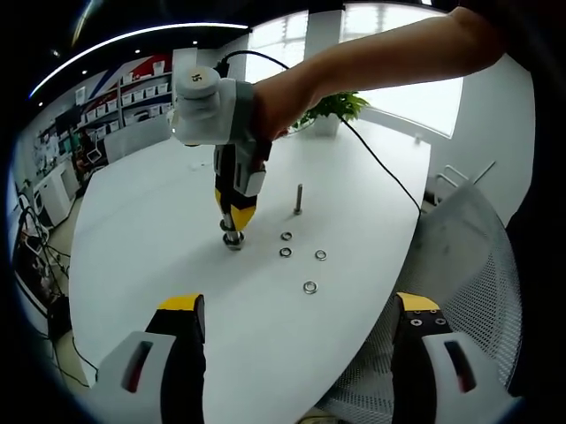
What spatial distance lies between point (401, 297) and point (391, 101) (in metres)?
2.835

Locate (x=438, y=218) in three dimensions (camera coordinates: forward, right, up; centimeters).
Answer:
(31.1, 30.7, -0.4)

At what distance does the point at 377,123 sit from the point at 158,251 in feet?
9.309

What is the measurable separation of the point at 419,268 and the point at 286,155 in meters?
0.528

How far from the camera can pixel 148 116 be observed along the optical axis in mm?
2888

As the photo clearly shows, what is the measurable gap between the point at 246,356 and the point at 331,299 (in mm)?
127

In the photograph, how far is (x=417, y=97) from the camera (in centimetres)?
169.8

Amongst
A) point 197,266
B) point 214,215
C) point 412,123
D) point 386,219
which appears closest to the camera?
point 197,266

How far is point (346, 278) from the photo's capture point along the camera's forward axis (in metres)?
0.247

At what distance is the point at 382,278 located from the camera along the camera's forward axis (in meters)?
0.248

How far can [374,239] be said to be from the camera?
1.031ft

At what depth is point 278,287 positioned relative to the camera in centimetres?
23.1

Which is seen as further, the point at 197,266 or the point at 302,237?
the point at 302,237

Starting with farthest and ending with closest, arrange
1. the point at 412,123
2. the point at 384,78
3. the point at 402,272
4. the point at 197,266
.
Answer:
the point at 412,123 → the point at 402,272 → the point at 197,266 → the point at 384,78

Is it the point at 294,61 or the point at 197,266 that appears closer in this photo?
the point at 197,266

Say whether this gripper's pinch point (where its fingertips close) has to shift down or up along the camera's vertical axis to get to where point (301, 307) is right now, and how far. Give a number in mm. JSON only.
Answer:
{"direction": "down", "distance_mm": 53}

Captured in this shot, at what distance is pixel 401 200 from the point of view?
44.2 centimetres

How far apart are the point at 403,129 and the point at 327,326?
2685mm

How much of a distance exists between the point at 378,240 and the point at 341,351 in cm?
20.9

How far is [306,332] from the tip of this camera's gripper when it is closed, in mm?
101

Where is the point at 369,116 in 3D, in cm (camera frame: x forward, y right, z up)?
(226.4, 109.0, 144.7)

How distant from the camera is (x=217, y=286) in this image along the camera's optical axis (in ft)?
0.725

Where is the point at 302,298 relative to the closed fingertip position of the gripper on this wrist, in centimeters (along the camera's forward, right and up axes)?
(10.5, 0.8, -4.4)

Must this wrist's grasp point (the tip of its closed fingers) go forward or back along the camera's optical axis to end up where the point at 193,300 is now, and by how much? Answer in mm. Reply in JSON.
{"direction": "back", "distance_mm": 27}

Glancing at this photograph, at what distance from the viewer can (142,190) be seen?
396 mm

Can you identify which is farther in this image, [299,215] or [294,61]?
[294,61]

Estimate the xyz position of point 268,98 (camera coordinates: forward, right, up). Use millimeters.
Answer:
(154, -24, 114)
